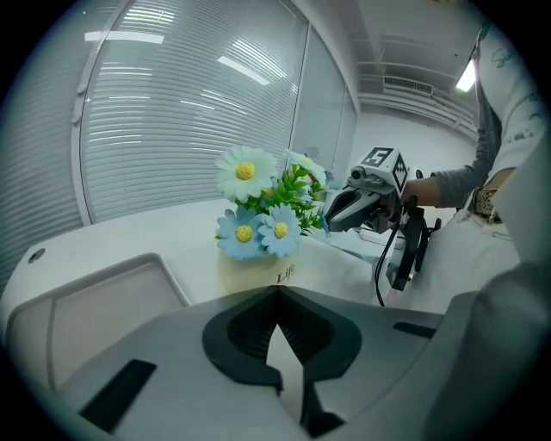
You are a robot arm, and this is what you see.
measured depth of the point at (357, 136)	2.150 m
the point at (308, 243) depth (from camera)	0.331 m
straight-line distance the point at (236, 129) to the point at (357, 136)	2.810 m
depth diff the point at (243, 118) - the point at (184, 247)	0.317 m
